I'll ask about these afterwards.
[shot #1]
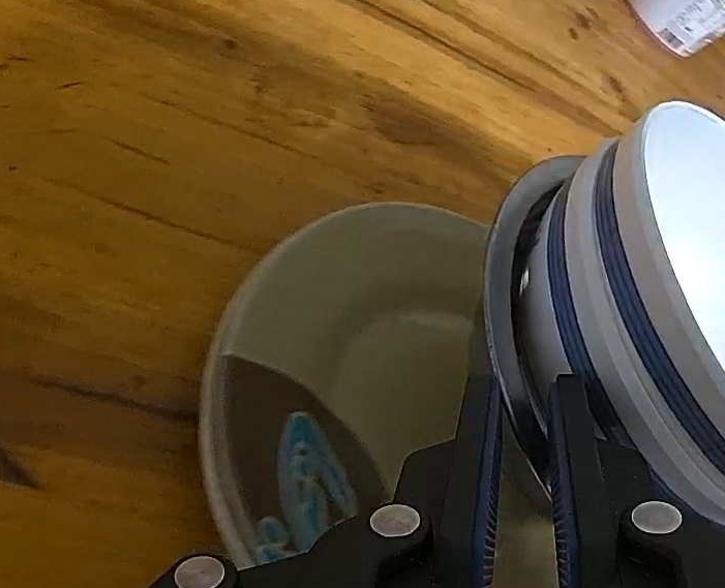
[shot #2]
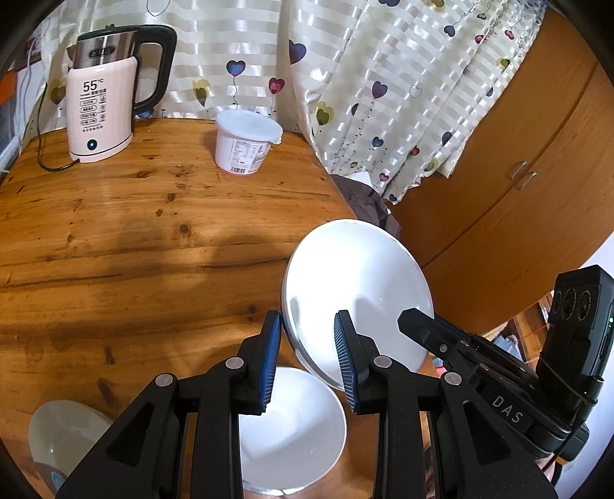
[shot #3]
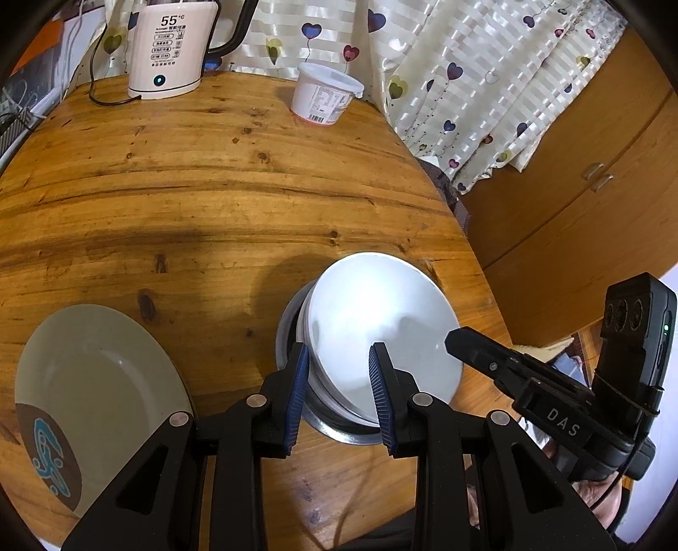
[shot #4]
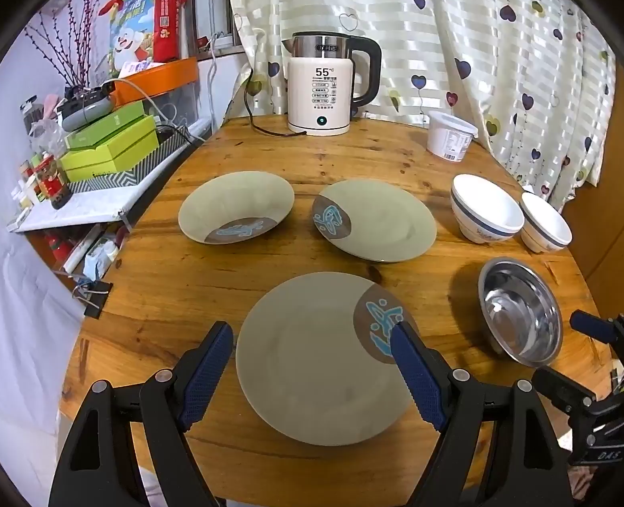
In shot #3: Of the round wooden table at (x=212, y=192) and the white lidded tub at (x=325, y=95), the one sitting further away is the white lidded tub.
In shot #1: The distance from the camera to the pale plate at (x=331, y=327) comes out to 0.174 meters.
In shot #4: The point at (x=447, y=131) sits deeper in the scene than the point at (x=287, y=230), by 0.112 meters.
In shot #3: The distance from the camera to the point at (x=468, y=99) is 0.635 meters.
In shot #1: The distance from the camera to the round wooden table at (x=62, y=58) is 0.197 meters.
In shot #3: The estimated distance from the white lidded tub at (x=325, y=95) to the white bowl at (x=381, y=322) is 0.357 meters.
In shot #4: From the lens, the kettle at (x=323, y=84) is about 0.404 meters away.
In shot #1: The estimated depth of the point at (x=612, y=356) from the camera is 0.116 meters.
